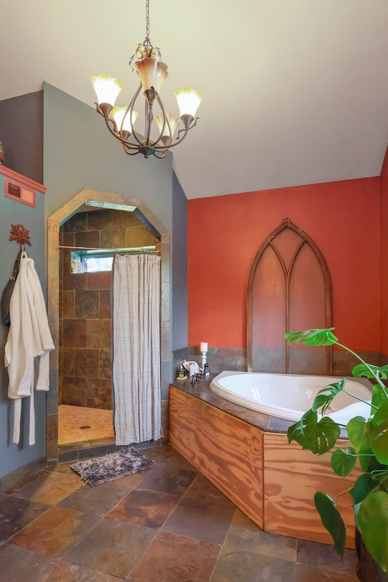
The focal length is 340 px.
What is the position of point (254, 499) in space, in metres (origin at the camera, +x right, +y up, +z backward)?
(0.36, -1.23, -2.03)

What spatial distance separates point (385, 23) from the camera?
209 cm

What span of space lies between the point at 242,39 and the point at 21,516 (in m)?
3.34

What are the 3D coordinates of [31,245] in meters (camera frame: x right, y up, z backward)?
(-1.23, 0.35, -2.64)

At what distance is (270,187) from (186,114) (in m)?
1.95

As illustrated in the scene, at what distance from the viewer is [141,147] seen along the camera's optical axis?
172 centimetres

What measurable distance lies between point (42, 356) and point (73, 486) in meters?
0.94

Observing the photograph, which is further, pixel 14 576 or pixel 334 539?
pixel 14 576

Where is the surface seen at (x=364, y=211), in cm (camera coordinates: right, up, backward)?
(160, 75, -320)

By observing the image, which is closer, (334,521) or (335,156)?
(334,521)

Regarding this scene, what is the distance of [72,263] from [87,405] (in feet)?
5.80

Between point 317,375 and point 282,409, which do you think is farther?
point 317,375

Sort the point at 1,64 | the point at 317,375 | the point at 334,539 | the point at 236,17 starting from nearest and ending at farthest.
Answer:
the point at 334,539 → the point at 236,17 → the point at 1,64 → the point at 317,375

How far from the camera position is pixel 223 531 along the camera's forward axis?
1.96 meters

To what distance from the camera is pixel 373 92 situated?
250cm

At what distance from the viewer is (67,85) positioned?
273 cm

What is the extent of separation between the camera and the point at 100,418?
3.76m

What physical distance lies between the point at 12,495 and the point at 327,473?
6.67 feet

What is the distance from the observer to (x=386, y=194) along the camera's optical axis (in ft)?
9.49

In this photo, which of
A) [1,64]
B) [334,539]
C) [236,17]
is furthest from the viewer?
[1,64]

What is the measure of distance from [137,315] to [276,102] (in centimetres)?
211

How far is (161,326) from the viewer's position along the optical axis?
10.5ft

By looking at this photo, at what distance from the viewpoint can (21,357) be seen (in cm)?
241
